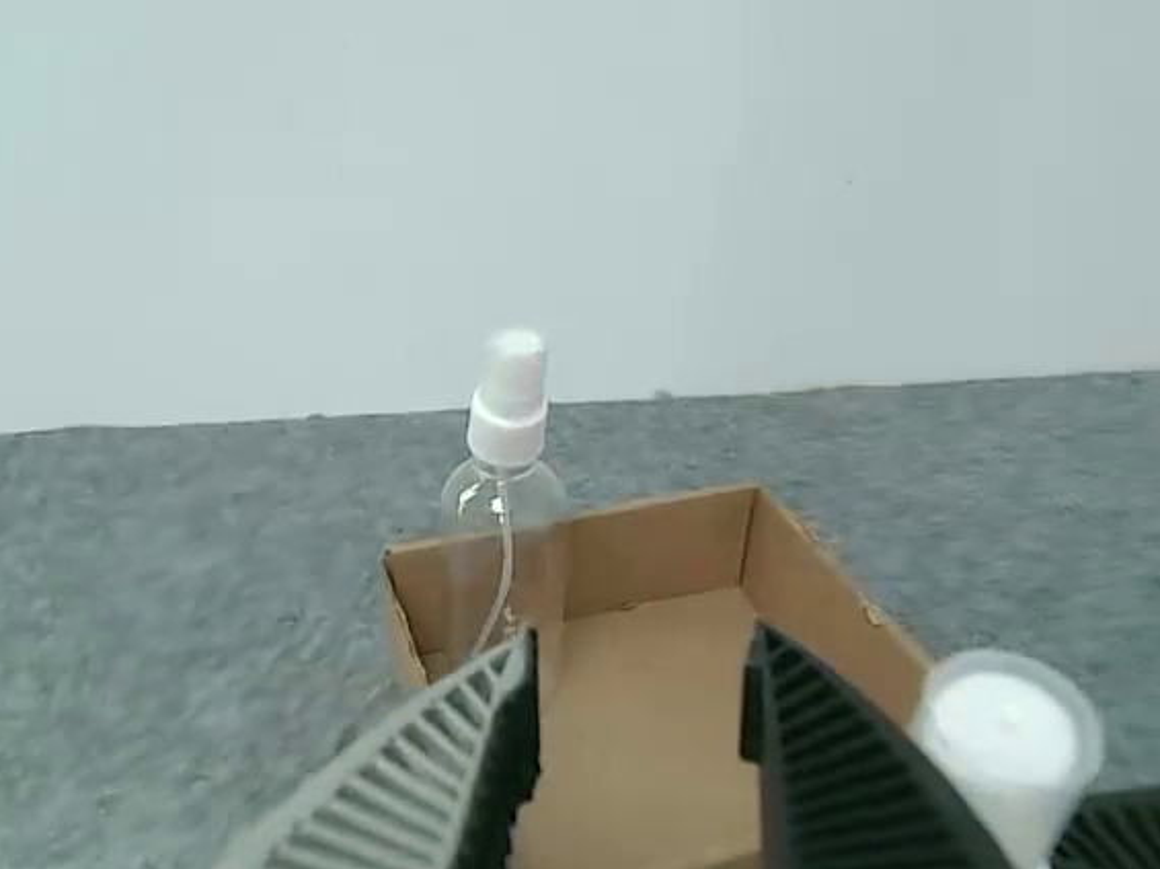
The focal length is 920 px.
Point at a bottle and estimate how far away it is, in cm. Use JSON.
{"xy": [504, 498], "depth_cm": 29.0}
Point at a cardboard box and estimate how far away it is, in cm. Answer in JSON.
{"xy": [635, 833], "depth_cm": 30.3}
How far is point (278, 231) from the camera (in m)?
0.441
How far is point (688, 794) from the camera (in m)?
0.318
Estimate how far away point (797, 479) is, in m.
0.497
